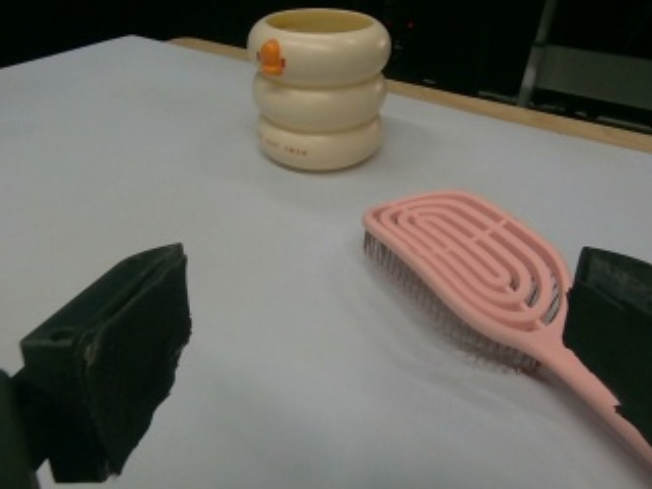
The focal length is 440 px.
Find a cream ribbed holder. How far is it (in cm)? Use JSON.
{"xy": [318, 47], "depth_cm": 28.1}
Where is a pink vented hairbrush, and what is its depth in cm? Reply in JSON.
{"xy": [483, 272], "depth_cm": 20.7}
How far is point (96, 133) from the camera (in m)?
0.390
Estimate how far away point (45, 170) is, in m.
0.338
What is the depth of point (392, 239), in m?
0.224
